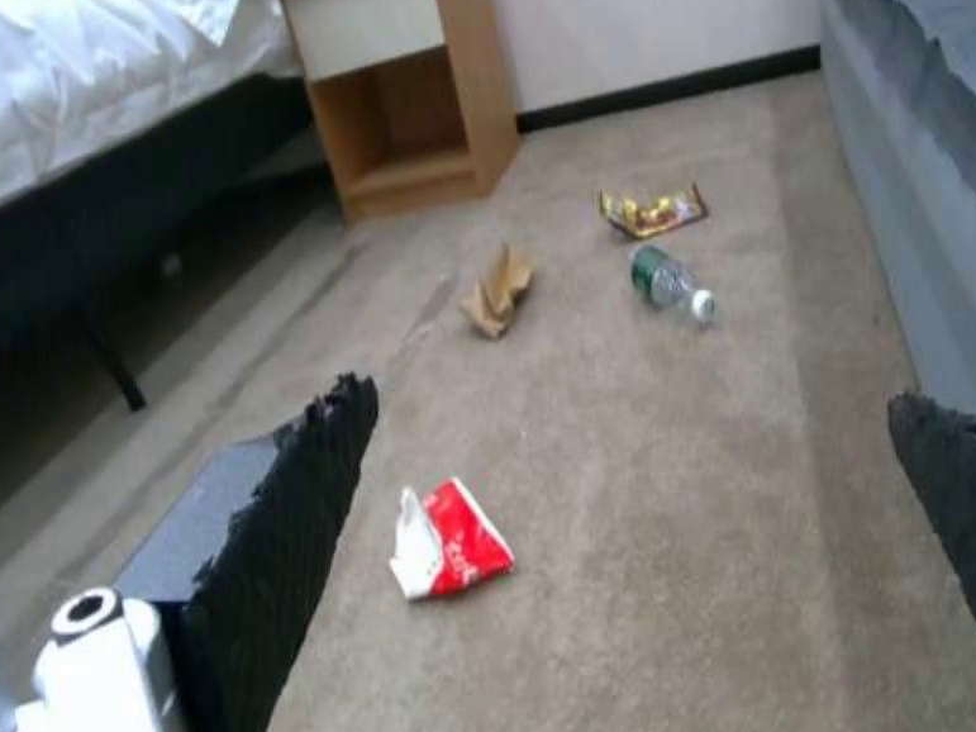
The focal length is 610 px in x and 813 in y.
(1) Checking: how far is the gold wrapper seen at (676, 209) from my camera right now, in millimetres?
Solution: 1159
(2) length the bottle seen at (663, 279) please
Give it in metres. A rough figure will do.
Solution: 0.15
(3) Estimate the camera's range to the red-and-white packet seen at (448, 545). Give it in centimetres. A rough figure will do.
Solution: 68
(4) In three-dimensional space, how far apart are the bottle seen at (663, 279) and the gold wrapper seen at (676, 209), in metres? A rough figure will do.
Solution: 0.29
